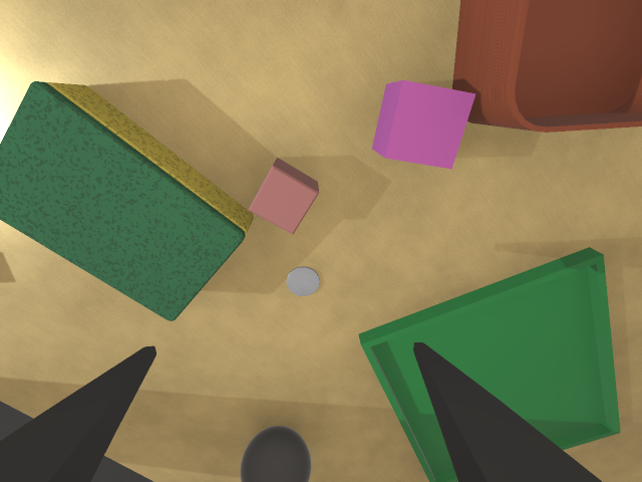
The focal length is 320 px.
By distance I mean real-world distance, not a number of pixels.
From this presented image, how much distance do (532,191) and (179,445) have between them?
1.142 ft

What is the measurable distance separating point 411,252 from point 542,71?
0.125 meters

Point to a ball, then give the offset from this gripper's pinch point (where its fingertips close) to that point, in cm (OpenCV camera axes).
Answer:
[276, 457], offset (-2.0, 12.2, 12.2)

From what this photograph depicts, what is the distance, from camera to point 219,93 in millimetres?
178

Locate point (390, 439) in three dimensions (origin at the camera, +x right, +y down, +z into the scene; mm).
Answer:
(64, 181, 296)

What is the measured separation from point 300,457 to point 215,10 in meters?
0.298

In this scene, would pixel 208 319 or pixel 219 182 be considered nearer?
pixel 219 182

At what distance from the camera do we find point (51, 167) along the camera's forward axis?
15.6 cm

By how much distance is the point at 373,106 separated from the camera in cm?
18.4

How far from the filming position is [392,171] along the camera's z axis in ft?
0.653

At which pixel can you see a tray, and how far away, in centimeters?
(511,355), 25.8 centimeters

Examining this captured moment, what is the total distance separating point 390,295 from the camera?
0.769ft

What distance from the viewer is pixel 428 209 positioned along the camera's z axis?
0.687 feet

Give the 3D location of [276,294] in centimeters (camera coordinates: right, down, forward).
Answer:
(-3.2, 3.8, 23.1)

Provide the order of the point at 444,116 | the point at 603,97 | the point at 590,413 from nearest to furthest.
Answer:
1. the point at 444,116
2. the point at 603,97
3. the point at 590,413

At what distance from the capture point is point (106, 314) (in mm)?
232

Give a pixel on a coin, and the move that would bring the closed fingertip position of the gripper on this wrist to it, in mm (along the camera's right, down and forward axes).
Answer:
[303,281], offset (1, -11, 106)

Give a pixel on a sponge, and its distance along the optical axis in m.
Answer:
(114,198), 0.163 m

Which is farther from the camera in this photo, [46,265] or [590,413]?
[590,413]

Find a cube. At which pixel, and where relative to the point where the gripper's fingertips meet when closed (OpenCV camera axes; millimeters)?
(285, 196), offset (-6, -63, 55)

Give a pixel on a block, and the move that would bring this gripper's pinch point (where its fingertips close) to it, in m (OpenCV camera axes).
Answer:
[421, 124], offset (0.061, -0.095, 0.036)

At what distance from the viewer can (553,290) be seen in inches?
9.23
